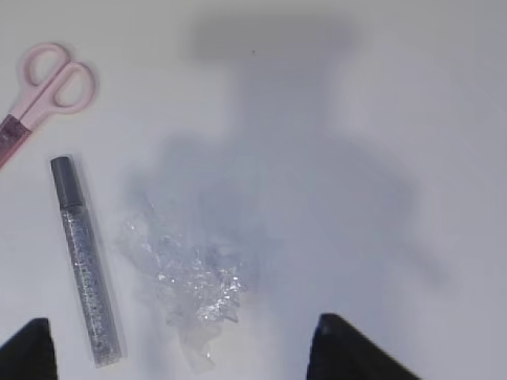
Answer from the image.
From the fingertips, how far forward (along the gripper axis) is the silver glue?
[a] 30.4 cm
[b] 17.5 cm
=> b
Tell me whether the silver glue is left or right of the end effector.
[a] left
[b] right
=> a
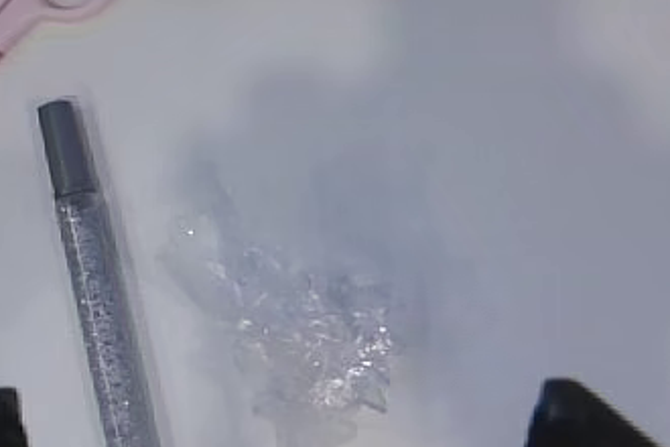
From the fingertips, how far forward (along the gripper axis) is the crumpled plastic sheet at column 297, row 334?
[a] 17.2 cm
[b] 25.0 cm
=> a
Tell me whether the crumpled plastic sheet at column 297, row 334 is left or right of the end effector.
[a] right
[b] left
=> a
